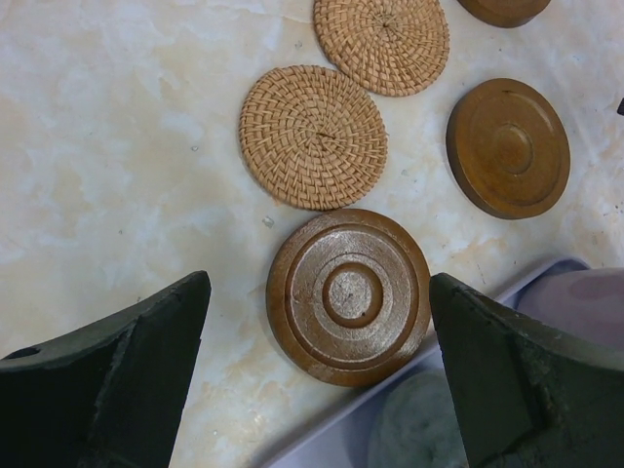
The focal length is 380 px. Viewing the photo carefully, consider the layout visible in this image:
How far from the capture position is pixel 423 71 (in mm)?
277

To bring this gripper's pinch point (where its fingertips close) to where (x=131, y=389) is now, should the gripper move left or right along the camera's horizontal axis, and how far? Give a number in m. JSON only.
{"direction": "left", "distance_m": 0.045}

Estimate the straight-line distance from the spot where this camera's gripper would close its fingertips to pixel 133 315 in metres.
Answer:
0.070

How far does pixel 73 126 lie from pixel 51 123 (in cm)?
1.1

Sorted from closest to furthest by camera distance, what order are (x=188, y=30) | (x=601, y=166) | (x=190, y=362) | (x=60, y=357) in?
1. (x=60, y=357)
2. (x=190, y=362)
3. (x=188, y=30)
4. (x=601, y=166)

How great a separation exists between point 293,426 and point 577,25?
40.6 cm

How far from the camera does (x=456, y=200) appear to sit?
10.96 inches

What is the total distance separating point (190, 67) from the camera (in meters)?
0.231

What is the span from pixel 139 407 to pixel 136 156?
0.162 m

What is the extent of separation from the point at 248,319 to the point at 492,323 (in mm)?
157

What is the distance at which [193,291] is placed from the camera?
132 mm

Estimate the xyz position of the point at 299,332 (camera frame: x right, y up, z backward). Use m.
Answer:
(-0.010, -0.058, -0.225)

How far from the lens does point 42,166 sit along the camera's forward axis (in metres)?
0.202

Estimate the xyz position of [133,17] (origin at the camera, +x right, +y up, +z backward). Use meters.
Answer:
(-0.109, 0.129, -0.224)

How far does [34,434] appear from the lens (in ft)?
0.203

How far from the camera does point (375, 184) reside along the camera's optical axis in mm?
261

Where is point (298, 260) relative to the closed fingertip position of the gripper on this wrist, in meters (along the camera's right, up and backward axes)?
(-0.012, 0.003, -0.081)

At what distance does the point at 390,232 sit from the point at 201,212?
11.9 cm

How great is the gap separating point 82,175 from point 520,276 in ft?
0.989

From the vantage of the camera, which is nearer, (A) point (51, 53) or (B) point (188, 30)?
(A) point (51, 53)

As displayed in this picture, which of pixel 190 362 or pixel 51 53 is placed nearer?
pixel 190 362

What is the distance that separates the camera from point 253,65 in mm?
243

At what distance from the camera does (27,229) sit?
0.197 m

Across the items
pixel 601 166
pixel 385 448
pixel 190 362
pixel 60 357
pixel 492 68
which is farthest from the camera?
pixel 601 166

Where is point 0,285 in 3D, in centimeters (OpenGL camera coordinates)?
(-16.0, -2.6, -19.0)

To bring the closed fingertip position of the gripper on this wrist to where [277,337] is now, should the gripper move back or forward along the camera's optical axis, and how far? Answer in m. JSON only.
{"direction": "forward", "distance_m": 0.075}

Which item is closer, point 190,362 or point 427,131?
point 190,362
